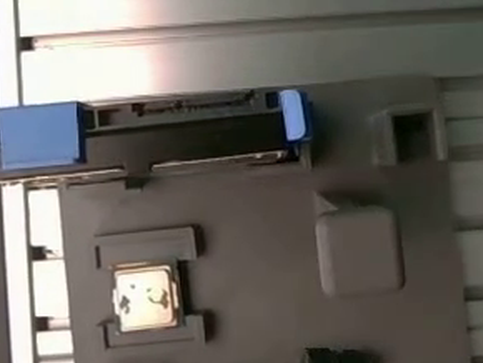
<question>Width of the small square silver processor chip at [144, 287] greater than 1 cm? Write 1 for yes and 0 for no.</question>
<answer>1</answer>
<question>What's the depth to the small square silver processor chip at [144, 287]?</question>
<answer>352 mm.</answer>
